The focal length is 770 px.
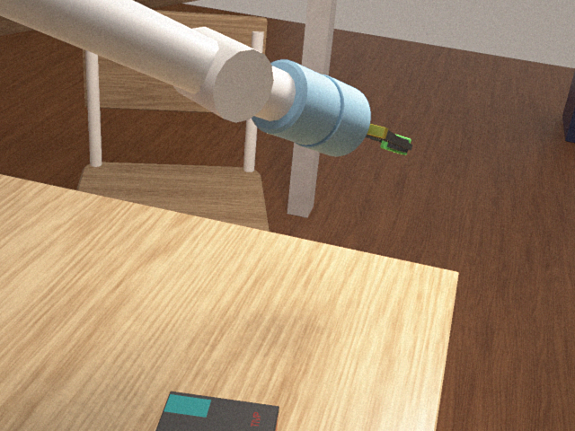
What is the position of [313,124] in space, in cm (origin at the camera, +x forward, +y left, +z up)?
(67.3, -2.2, 8.0)

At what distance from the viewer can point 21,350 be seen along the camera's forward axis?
78.3 centimetres

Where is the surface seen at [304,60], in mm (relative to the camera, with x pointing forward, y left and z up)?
(2462, -53, 496)

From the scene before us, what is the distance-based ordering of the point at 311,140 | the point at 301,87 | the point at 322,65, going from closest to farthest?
the point at 301,87 → the point at 311,140 → the point at 322,65

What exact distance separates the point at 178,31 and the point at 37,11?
107 mm

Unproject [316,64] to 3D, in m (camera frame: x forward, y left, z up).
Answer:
(2.456, -0.093, 0.484)

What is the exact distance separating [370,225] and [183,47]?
86.36 inches

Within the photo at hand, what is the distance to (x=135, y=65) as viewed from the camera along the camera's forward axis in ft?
1.810

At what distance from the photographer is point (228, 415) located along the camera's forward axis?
430mm

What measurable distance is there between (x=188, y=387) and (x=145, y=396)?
0.042 metres

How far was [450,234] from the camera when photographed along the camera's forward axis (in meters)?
2.710

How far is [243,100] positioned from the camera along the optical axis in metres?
0.602

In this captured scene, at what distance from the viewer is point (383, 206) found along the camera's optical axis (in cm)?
285.7

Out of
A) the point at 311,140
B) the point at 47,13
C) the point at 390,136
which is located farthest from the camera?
the point at 390,136

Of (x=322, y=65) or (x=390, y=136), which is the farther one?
(x=322, y=65)

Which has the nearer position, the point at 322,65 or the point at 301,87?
the point at 301,87

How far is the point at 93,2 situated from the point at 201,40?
9.4 cm

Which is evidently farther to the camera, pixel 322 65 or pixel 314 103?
pixel 322 65

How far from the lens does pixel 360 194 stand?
9.597ft

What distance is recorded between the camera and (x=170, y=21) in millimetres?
560

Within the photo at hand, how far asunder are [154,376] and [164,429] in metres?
0.357

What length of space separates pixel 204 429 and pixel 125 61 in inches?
10.55

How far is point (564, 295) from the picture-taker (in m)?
2.426
